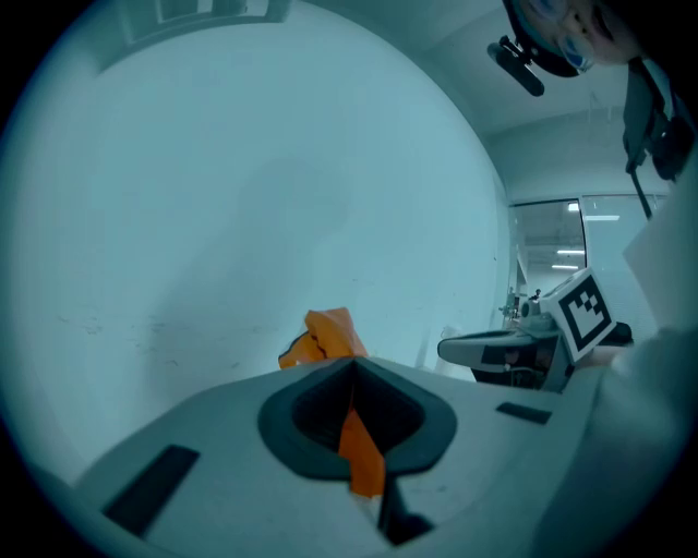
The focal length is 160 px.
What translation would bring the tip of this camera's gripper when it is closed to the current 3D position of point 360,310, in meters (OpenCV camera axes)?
(0.017, 0.029, 0.311)

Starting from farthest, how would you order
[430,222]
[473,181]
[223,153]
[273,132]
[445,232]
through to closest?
[473,181], [445,232], [430,222], [273,132], [223,153]

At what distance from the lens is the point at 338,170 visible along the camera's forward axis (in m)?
0.365

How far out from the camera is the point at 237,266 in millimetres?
273

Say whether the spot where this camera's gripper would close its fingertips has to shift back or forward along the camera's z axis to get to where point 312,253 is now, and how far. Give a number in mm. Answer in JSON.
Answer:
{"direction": "forward", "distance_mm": 240}

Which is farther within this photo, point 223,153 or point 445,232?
point 445,232

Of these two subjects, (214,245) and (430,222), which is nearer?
(214,245)

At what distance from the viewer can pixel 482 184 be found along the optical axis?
0.969 meters

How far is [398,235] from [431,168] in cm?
39.1

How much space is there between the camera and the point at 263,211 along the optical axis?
0.949 feet

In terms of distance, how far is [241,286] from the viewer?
0.916 feet

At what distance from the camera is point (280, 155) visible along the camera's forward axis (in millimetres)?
290

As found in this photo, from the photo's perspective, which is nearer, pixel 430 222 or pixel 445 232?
pixel 430 222

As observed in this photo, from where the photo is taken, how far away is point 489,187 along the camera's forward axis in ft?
3.526

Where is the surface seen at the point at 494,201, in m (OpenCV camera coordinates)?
(1.348, -0.729, 1.167)

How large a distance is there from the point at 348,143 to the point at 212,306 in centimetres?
50.3

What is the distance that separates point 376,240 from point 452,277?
0.461m

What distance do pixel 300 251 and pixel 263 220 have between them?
0.318 ft

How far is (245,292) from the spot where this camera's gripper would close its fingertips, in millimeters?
273

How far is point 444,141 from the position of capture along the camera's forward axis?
0.644 meters

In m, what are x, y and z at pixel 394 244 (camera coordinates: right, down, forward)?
(0.129, -0.101, 0.474)

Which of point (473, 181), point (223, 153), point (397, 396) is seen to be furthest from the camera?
point (473, 181)

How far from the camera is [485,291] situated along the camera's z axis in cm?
98.9

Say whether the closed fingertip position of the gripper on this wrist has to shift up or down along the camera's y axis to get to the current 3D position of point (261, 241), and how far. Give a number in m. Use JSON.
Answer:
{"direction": "up", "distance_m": 0.126}

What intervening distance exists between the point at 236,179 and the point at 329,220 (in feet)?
0.708

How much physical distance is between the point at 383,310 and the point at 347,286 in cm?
14.0

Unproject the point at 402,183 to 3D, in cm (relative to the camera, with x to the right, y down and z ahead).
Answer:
(17.1, -31.3, 48.4)
